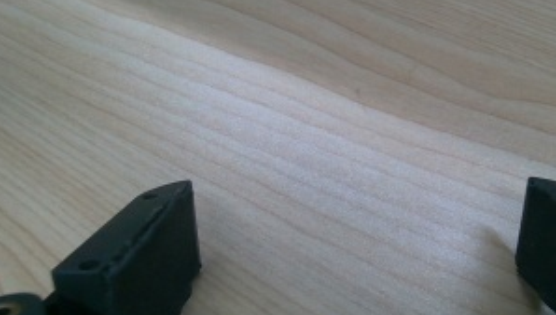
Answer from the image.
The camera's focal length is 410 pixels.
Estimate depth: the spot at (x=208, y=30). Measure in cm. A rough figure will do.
15
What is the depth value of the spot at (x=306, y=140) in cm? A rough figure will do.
12
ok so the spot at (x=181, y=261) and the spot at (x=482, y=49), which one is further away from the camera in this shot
spot at (x=482, y=49)
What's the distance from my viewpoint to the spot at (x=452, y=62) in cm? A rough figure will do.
13
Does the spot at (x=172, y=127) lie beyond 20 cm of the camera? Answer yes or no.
no
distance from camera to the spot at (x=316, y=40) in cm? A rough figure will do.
14
